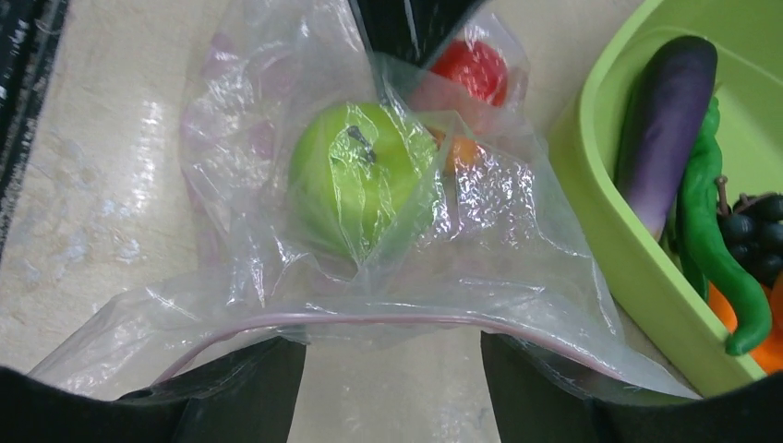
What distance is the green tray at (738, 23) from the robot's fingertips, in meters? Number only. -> 0.390
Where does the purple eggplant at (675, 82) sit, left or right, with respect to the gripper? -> right
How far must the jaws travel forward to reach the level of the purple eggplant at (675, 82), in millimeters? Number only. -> 200
